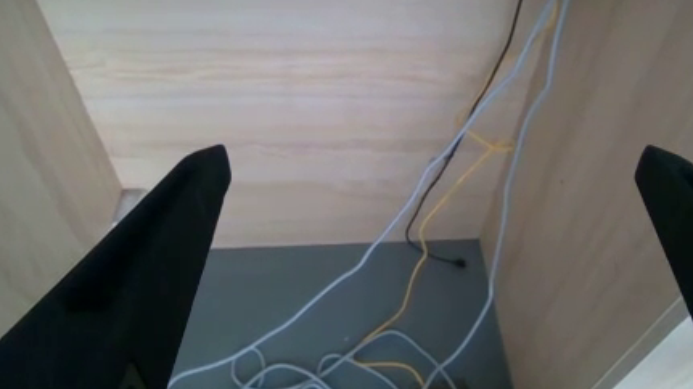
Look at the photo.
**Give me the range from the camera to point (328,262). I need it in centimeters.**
The depth is 113 cm.

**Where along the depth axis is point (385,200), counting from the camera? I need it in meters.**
It's roughly 1.06 m from the lens.

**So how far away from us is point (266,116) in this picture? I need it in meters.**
About 0.90 m.

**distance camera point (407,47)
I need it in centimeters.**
Roughly 81 cm from the viewpoint.

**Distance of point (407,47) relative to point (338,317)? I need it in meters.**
Estimated: 0.53 m.

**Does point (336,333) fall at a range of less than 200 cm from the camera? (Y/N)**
Y

